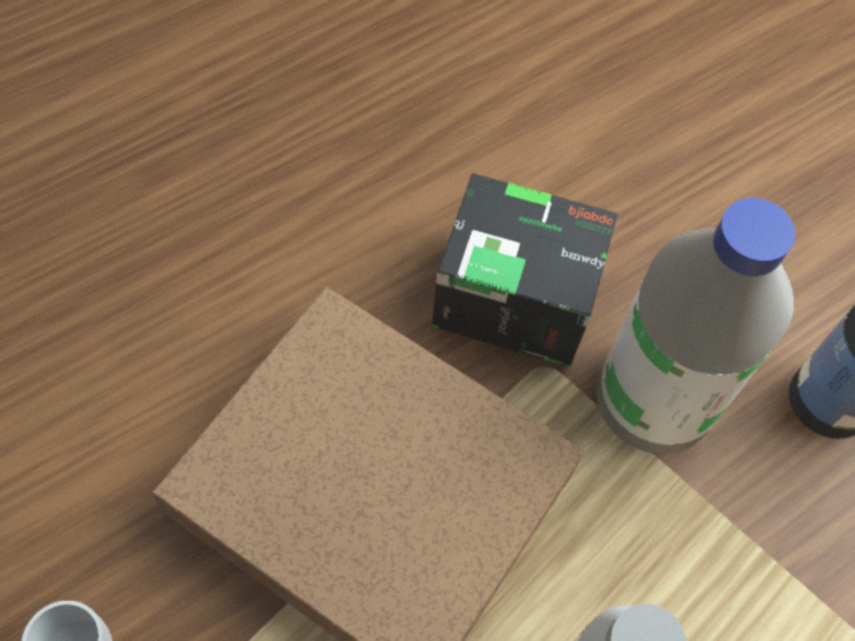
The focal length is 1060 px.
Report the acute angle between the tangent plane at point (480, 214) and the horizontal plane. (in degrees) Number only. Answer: 0
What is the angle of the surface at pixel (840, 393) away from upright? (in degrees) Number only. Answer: 0
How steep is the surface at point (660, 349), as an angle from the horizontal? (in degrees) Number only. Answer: 90
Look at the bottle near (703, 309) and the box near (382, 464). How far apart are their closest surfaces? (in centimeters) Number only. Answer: 3
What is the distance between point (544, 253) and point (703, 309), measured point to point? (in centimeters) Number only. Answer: 12
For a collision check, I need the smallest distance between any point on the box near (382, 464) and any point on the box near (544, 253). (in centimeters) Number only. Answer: 3
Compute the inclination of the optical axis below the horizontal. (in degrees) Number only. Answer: 63
